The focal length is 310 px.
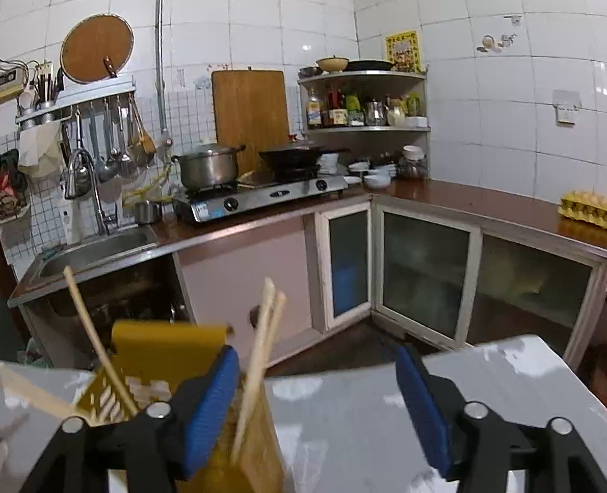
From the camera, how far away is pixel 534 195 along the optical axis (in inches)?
49.38

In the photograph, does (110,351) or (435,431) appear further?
(110,351)

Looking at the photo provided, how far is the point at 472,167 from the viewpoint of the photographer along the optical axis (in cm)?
151.7

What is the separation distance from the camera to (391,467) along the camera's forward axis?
0.236 meters

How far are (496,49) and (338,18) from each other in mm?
1094

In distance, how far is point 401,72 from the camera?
59.46 inches

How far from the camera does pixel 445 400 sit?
75 mm

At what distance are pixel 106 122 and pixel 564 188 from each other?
2151mm

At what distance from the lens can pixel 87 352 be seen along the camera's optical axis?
1.264 metres

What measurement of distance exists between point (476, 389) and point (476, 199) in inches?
46.22

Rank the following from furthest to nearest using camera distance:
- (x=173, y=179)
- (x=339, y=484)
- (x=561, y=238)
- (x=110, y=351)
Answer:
(x=173, y=179), (x=110, y=351), (x=561, y=238), (x=339, y=484)

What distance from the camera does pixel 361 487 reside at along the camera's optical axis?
222 mm

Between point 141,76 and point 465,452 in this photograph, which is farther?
point 141,76

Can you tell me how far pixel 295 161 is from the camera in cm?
136.6

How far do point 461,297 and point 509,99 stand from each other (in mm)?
1043

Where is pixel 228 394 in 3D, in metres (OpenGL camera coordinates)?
(-0.027, -0.052, -0.100)

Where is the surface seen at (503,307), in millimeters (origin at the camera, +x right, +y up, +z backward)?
(787, -229, -1039)
